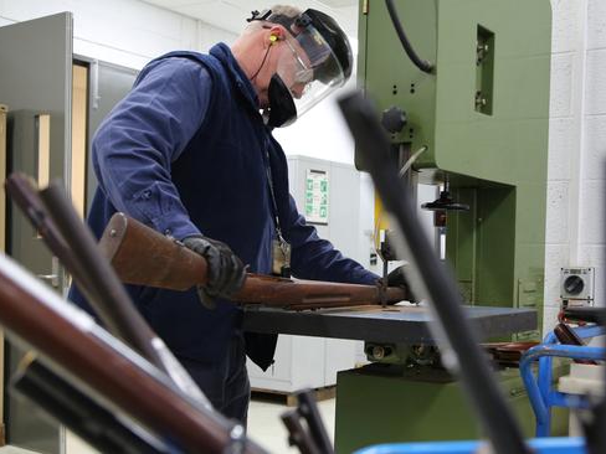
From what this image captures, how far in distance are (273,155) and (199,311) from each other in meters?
0.49

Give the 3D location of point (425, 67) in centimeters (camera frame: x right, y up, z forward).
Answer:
(26, 34, 153)

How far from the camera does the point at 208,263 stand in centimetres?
107

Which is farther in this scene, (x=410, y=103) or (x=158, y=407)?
(x=410, y=103)

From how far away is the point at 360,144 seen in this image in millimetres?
243

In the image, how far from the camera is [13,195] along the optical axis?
0.39 m

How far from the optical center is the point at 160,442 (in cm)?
30

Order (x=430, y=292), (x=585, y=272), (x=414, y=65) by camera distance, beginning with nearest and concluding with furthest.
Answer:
(x=430, y=292), (x=414, y=65), (x=585, y=272)

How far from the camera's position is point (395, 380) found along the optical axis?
1.45 meters

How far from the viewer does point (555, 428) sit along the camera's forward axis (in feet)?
5.49

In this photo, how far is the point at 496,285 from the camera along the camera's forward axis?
1943 mm

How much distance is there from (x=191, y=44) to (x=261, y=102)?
3.45 meters

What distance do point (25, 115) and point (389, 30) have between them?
258 centimetres

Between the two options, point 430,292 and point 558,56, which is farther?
point 558,56

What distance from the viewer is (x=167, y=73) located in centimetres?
151

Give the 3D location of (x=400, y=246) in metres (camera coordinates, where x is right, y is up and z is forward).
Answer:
(0.04, -0.01, 0.27)

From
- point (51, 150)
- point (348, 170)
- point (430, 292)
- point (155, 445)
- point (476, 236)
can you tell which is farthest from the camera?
point (348, 170)

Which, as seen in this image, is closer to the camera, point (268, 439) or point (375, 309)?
point (375, 309)

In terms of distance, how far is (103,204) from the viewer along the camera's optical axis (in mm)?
1572

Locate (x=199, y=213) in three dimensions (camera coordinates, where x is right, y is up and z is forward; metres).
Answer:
(-0.23, 0.03, 1.60)

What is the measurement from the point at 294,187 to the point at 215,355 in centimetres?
312

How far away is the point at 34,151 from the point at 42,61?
45 centimetres

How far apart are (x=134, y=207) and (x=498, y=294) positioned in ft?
3.52
